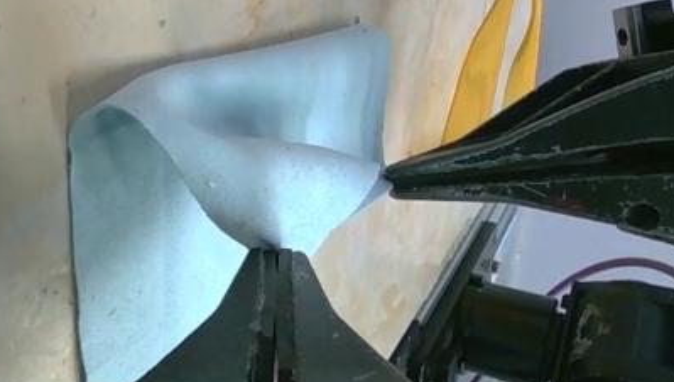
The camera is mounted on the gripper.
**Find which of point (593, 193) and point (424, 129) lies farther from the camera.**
I think point (424, 129).

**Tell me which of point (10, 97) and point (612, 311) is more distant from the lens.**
Point (612, 311) is further away.

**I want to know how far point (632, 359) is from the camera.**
0.439 meters.

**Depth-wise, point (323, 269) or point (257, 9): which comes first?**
It looks like point (257, 9) is nearer.

